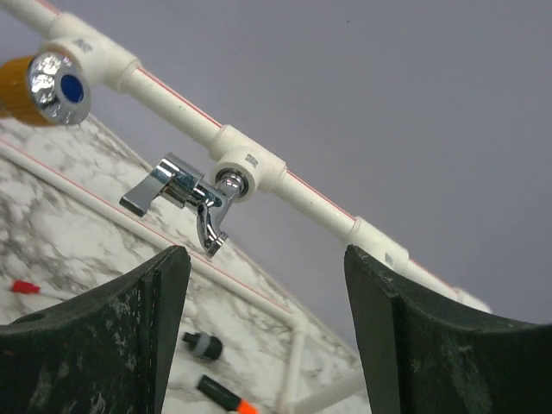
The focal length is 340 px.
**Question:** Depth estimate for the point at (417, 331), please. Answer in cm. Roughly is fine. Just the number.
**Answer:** 7

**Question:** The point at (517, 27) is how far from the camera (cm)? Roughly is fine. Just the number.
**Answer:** 43

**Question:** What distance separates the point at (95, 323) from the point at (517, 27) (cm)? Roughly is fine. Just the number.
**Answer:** 56

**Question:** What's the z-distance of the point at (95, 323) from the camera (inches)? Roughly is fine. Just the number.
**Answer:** 3

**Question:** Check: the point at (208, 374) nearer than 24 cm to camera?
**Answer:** Nope.

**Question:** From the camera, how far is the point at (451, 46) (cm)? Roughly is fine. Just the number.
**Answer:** 46

